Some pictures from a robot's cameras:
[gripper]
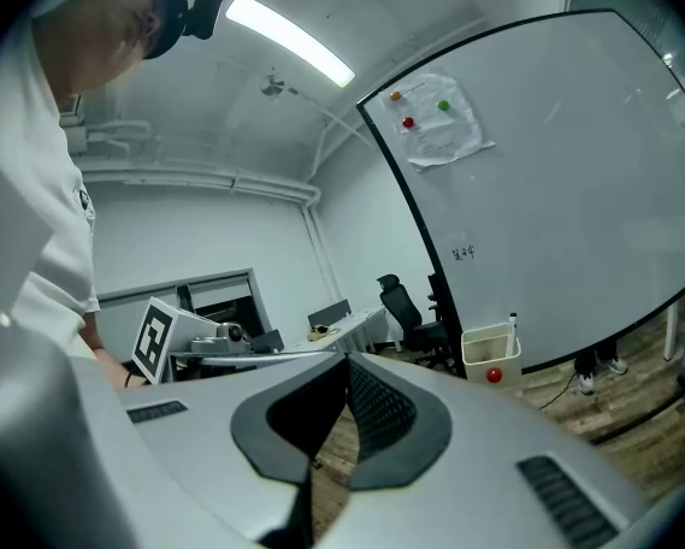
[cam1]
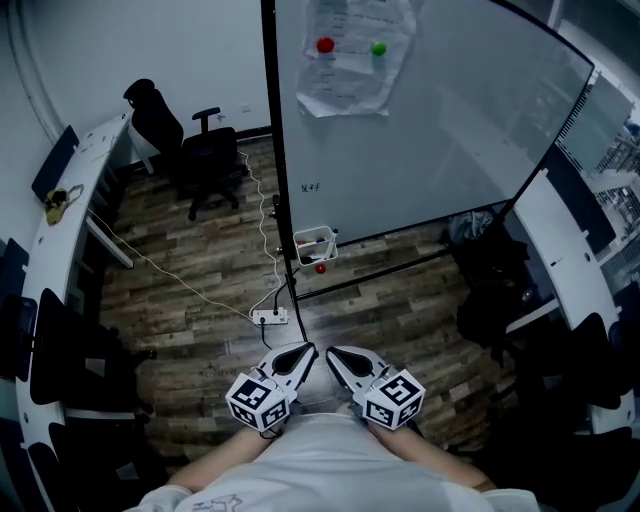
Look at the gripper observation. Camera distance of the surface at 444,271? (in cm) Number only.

40.6

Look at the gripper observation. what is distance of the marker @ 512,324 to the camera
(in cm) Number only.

28.6

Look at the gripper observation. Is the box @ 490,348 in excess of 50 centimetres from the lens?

no

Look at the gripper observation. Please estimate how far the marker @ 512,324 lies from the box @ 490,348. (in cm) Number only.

7.7

